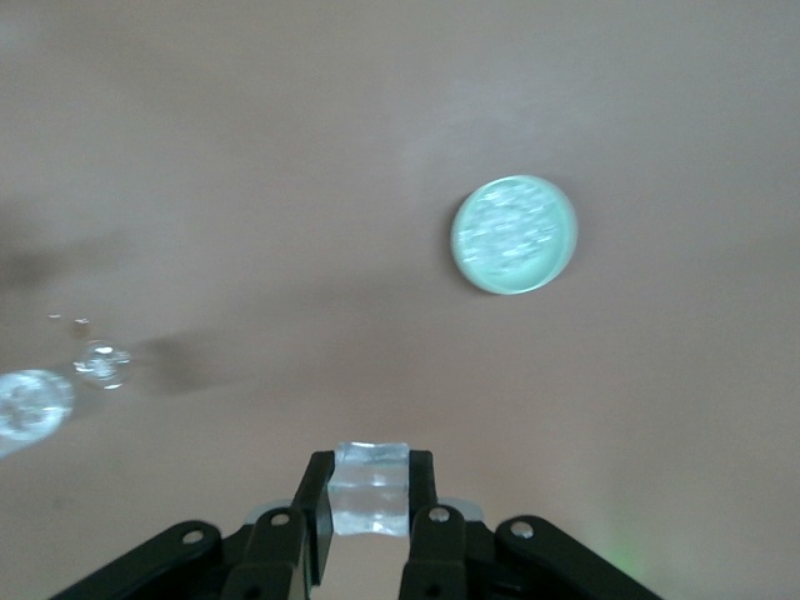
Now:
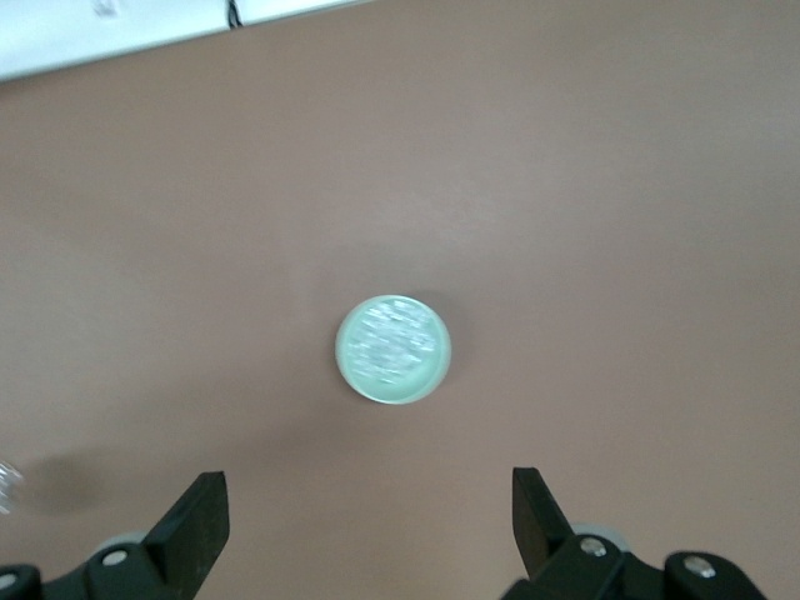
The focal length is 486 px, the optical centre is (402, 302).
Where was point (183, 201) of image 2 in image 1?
[285, 71]
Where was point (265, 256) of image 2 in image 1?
[374, 134]
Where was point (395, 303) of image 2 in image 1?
[515, 185]
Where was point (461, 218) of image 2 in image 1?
[591, 93]
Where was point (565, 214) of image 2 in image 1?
[709, 89]
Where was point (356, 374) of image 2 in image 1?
[470, 263]
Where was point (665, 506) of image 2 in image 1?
[780, 411]
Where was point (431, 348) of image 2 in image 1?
[553, 234]
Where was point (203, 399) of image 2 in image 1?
[308, 287]
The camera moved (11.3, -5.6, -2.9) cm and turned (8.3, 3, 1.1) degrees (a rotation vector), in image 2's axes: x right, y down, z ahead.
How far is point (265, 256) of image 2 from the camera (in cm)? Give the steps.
Match in image 1: (374, 134)
Lens distortion: small
Corrected for the turn = (374, 134) rotated by (-8.3, -3, -1.1) degrees = (347, 210)
Parallax in x = 347 - 265 = 82 px
Pixels from centre = 347 - 402 = -55 px
Depth = (focal length * move right - pixels from centre * move ahead) / parallax = (486 * 11.3 - (-55) * (-2.9)) / 82 = (5491.8 - 159.5) / 82 = 5332.3 / 82 = 65.0 cm
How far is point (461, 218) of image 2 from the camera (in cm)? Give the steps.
Match in image 1: (591, 93)
Lens distortion: small
Corrected for the turn = (591, 93) rotated by (-8.3, -3, -1.1) degrees = (551, 172)
Parallax in x = 551 - 461 = 90 px
Pixels from centre = 551 - 402 = 149 px
Depth = (focal length * move right - pixels from centre * move ahead) / parallax = (486 * 11.3 - 149 * (-2.9)) / 90 = (5491.8 - (-432.1)) / 90 = 5923.9 / 90 = 65.8 cm
